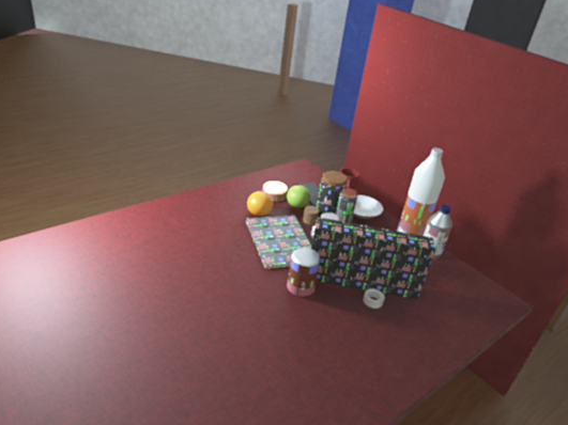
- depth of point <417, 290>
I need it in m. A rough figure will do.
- 1.3 metres
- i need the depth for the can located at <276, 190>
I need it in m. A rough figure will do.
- 1.6 metres
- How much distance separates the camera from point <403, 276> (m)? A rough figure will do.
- 1.3 metres
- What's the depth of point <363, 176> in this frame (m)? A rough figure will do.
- 2.1 metres
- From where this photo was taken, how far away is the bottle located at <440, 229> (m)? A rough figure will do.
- 1.4 metres
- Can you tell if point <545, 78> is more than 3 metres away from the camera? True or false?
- false
